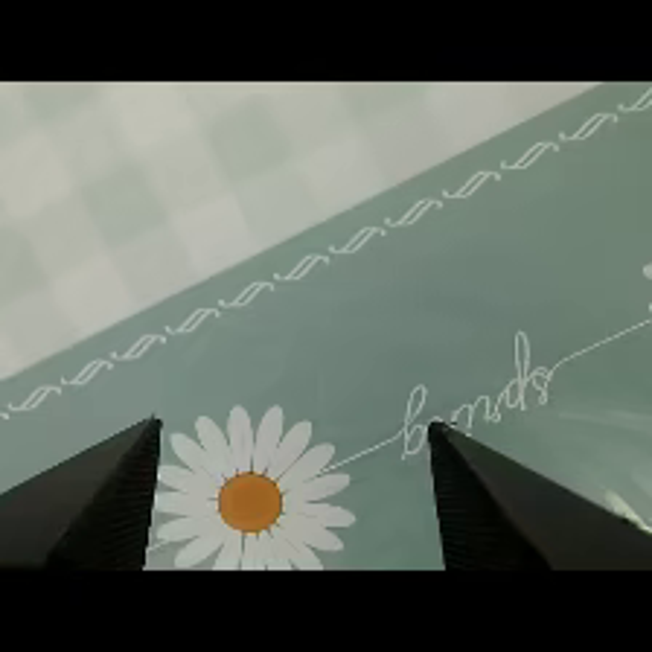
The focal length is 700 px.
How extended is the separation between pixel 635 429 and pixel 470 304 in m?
0.120

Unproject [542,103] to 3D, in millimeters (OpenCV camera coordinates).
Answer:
(129, -126, 377)

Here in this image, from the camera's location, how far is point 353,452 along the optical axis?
40.2 centimetres

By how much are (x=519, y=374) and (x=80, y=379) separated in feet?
0.819

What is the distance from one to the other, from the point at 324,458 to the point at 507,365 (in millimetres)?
117

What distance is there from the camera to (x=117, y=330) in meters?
0.394

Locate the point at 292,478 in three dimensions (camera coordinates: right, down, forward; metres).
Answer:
(-0.007, 0.082, 0.404)

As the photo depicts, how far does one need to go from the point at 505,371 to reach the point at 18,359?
27.6cm

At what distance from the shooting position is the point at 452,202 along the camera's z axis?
0.384 metres

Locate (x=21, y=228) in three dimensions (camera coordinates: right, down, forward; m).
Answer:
(-0.156, -0.060, 0.387)

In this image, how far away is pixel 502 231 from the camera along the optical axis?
386 millimetres

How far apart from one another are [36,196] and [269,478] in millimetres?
205

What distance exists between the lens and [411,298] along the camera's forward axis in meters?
0.390

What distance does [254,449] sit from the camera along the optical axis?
0.401 meters

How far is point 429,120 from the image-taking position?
0.378 meters

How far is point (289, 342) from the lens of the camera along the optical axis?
0.394 m

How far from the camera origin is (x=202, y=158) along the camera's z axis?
0.381 m

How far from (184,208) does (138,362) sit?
0.091 meters
